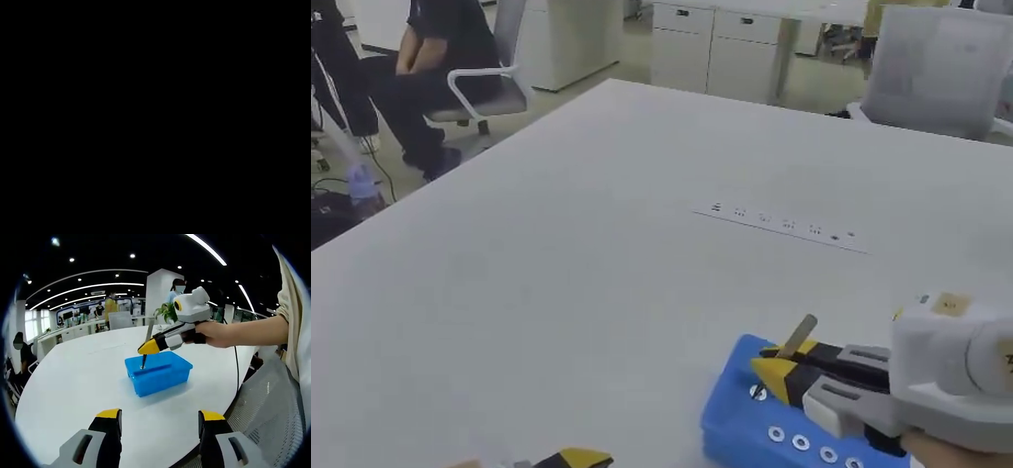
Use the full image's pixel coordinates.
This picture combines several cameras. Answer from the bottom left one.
**Would the surface at (x=220, y=383) be more than 0.5 metres from the camera in this shot? Reply YES or NO.**
NO

**Would the container at (x=160, y=375) be more than 0.1 metres from the camera in this shot? Reply YES or NO.**
YES

**Would the tweezers at (x=148, y=338) be more than 0.091 metres from the camera in this shot? Reply YES or NO.**
YES

